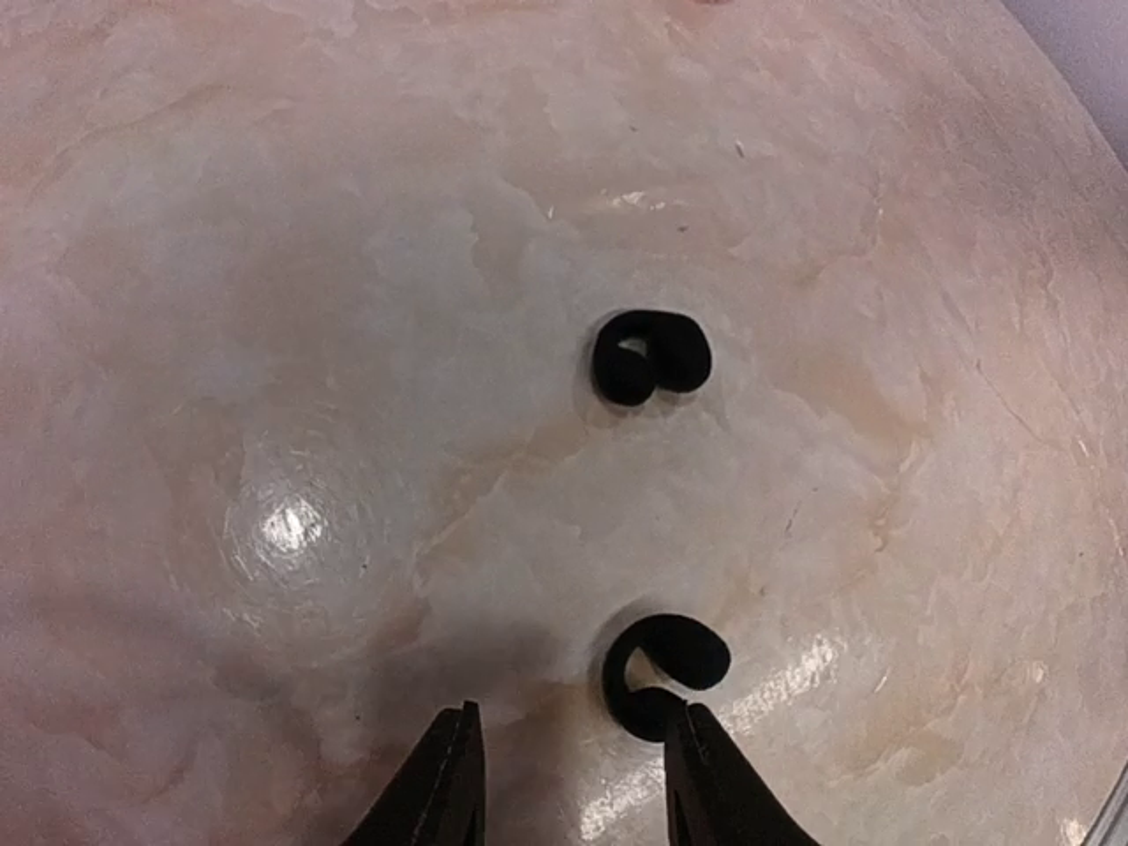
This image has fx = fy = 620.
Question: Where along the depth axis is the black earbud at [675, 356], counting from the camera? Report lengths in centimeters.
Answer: 13.6

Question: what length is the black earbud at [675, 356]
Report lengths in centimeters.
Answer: 2.7

